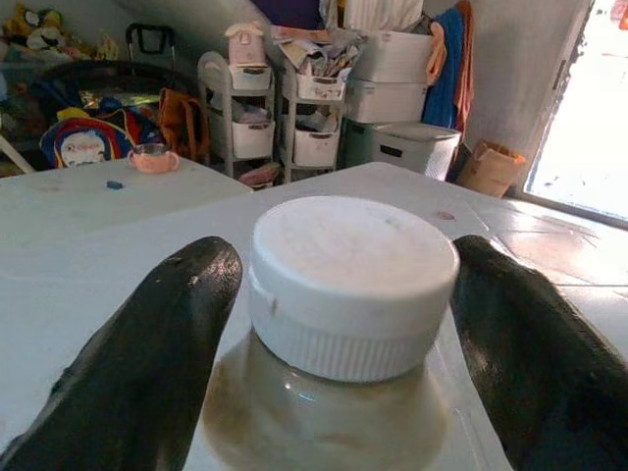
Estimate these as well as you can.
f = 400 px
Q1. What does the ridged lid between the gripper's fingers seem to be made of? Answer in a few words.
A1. White plastic

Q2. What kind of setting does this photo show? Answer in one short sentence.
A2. It shows a cluttered room in a home, with a pale tabletop in front and storage bins behind.

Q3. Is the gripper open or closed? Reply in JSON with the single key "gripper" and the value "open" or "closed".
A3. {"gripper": "open"}

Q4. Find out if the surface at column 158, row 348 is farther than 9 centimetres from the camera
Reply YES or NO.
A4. NO

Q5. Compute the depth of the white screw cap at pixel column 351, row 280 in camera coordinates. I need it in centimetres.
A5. 6.2

